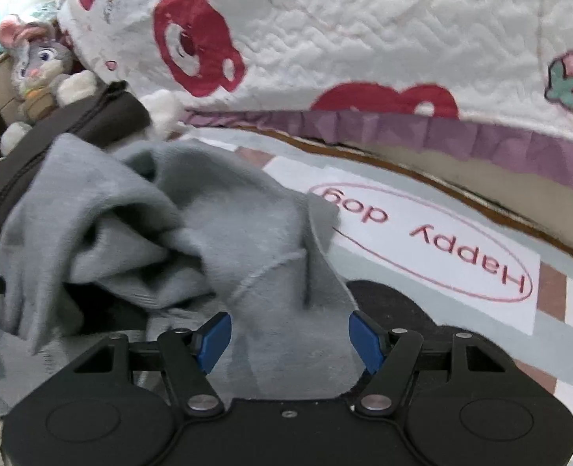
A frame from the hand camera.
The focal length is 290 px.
Query: How far does the white quilted bear-print bedspread near (370, 57) lie from the point of view of this shot? Round it.
Result: approximately 0.27 m
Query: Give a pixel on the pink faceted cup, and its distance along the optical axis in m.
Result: pink faceted cup not visible
Query: What distance separates point (97, 50) from the camera? Round it.
Result: approximately 0.54 m
Query: how far away is point (470, 170) from point (195, 375)
Round it.
Result: approximately 0.35 m
